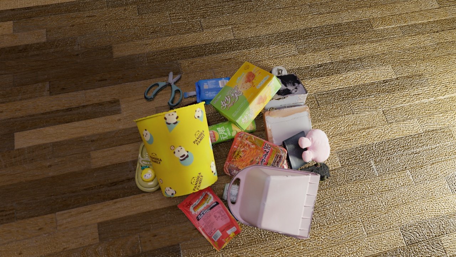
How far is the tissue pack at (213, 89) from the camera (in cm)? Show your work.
Edges: (195, 82), (227, 82)
Actual span across the line of sight ≈ 12.2 cm
Apparent span = 227 − 195 = 32 px
Focal length ≈ 330 px
Distance from the camera = focal length × actual span ÷ apparent span = 330 × 12.2 ÷ 32 = 125.8 cm
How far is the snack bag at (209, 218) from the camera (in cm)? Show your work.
Edges: (191, 193), (231, 239)
Actual span across the line of sight ≈ 20.2 cm
Apparent span = √((231 − 191)² + (239 − 193)²) = 61 px
Distance from the camera = focal length × actual span ÷ apparent span = 330 × 20.2 ÷ 61 = 109.3 cm
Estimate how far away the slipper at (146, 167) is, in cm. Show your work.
Edges: (141, 143), (158, 189)
Actual span across the line of sight ≈ 16.6 cm
Apparent span = √((158 − 141)² + (189 − 143)²) = 49 px
Distance from the camera = focal length × actual span ÷ apparent span = 330 × 16.6 ÷ 49 = 111.8 cm
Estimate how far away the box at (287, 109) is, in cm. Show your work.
Edges: (281, 74), (281, 145)
Actual span across the line of sight ≈ 25.9 cm
Apparent span = 145 − 74 = 71 px
Distance from the camera = focal length × actual span ÷ apparent span = 330 × 25.9 ÷ 71 = 120.4 cm
